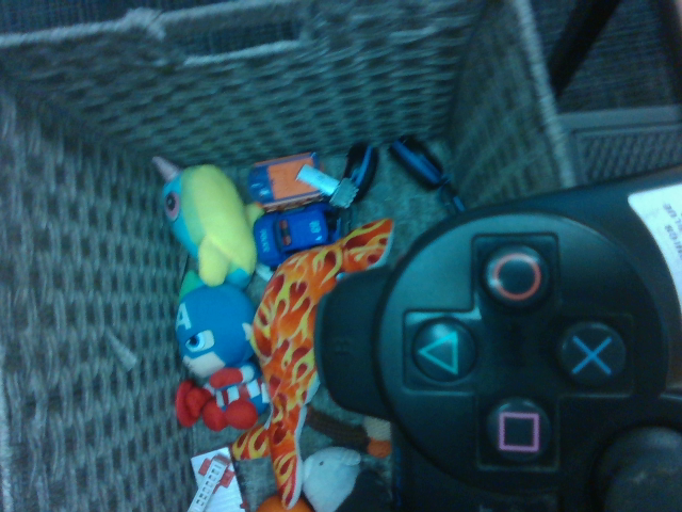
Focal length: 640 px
Question: How far from the camera would you say pixel <343, 132> is?
a. 101.6 cm
b. 157.2 cm
c. 65.7 cm
Answer: c

Question: How far from the camera would you say pixel <409, 142> is?
a. 125.2 cm
b. 227.7 cm
c. 68.8 cm
Answer: c

Question: How far from the camera would you say pixel <295, 136> is?
a. 64.5 cm
b. 29.4 cm
Answer: a

Question: How far from the camera would you say pixel <352, 180> is?
a. 68.6 cm
b. 41.4 cm
Answer: a

Question: How far from the camera would you say pixel <270, 186> is?
a. 69.8 cm
b. 223.5 cm
c. 399.8 cm
d. 124.9 cm
Answer: a

Question: How far from the camera would you say pixel <308, 172> is?
a. 69.6 cm
b. 128.5 cm
Answer: a

Question: How far apart are pixel <343, 132> and pixel <352, 180> in real space, point to point?
a. 5.5 cm
b. 2.8 cm
Answer: a

Question: What's the distance to pixel <231, 169> from the camera position?
a. 122.3 cm
b. 72.8 cm
Answer: b

